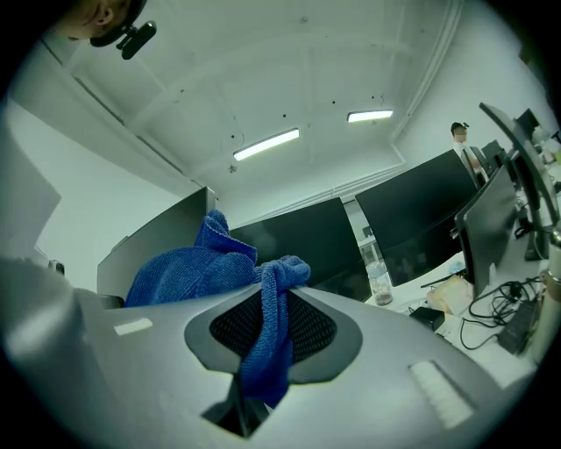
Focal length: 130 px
Which object lies further away from the lens, the spot at (341, 292) or the spot at (267, 212)?
the spot at (267, 212)
Give me the depth of the spot at (343, 168). Answer in m. No need to be exact.
~3.1 m
How far apart, point to point, are the spot at (341, 292) and the spot at (226, 146) (m)? No need to be exact.
~3.0 m
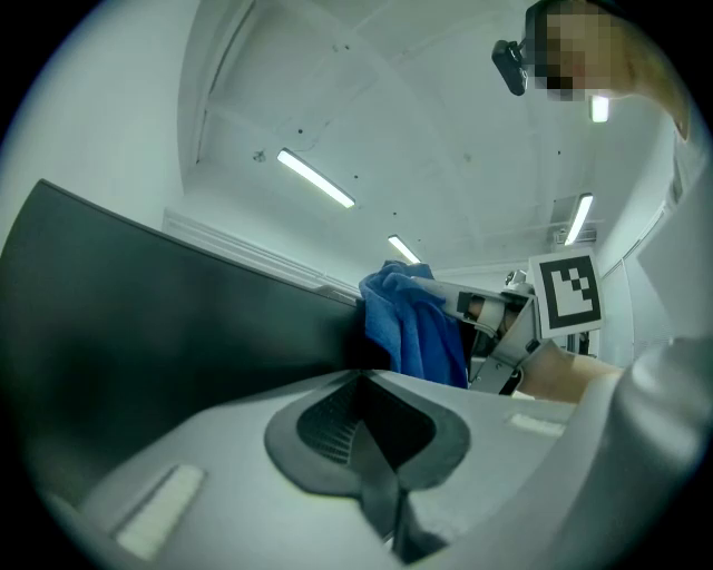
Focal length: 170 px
Which object lies further away from the lens, the spot at (446, 219) or the spot at (390, 175)?
the spot at (446, 219)
Give me the depth of the spot at (435, 166). Answer in m. No need to be exact.
~2.0 m
How far apart, point to point, are the spot at (458, 262) and the spot at (450, 213) (m)? No need to be exact.
~1.5 m
